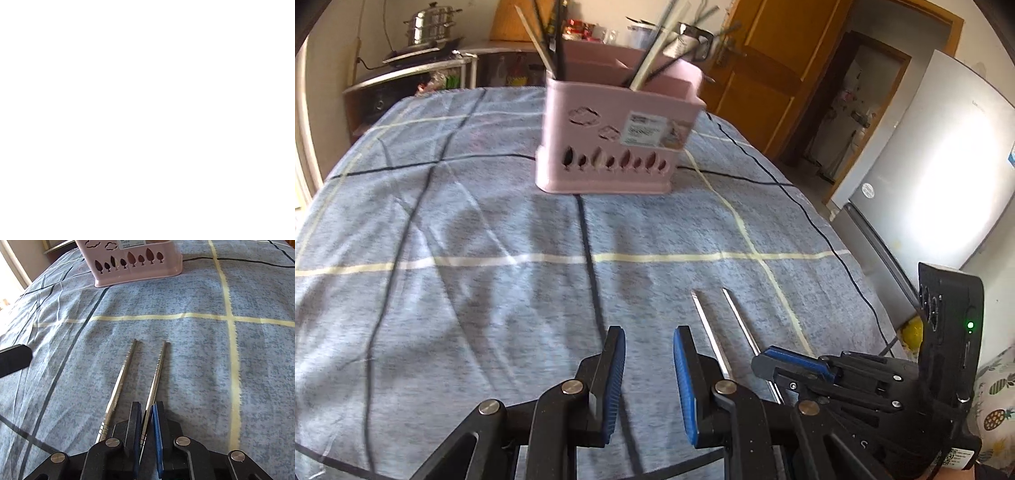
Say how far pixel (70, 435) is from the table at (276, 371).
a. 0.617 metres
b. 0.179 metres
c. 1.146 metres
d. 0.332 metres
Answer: b
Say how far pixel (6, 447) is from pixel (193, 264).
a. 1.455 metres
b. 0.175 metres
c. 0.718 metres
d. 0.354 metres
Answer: d
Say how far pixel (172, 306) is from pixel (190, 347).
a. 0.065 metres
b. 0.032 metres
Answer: a
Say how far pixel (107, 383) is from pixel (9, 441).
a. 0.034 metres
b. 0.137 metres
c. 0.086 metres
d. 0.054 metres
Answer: b
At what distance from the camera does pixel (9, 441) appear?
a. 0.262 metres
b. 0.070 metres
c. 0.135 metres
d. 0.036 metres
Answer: c
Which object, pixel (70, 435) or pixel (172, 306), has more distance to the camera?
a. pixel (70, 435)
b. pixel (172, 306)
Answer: b
